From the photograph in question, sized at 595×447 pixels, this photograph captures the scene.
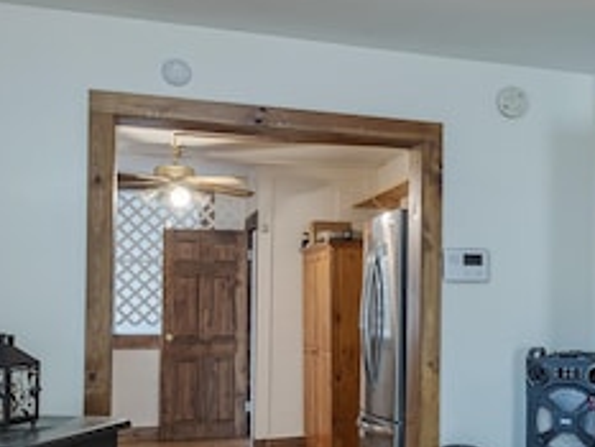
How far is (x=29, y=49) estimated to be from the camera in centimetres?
372

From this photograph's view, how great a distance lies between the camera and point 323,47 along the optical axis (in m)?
3.89

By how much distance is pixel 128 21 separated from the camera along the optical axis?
12.4 ft

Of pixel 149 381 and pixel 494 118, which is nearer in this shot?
pixel 494 118

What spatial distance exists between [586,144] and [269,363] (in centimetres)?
433

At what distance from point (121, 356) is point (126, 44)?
509cm

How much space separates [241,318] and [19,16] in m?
5.02

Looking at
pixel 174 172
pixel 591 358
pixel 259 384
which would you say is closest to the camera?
pixel 591 358

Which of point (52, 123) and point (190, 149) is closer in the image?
point (52, 123)

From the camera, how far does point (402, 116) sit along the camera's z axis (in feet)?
12.8

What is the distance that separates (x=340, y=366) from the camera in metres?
6.29

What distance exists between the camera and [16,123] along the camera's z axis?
3.68 meters

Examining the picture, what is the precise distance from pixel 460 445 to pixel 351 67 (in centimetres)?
183

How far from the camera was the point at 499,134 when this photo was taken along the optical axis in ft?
13.0

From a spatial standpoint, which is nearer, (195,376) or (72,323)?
(72,323)

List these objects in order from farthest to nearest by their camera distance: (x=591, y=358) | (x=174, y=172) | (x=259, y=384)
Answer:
(x=259, y=384)
(x=174, y=172)
(x=591, y=358)

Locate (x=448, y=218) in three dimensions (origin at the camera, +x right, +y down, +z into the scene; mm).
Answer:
(719, -27, 3889)

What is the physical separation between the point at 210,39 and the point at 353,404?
334 cm

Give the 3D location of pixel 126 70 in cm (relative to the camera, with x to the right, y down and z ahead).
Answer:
(-66, -62, 376)

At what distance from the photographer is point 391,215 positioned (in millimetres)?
4289

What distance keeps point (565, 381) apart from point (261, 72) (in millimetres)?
1904

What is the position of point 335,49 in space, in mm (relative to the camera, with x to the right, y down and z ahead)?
(199, -779, 3898)

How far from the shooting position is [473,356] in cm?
385
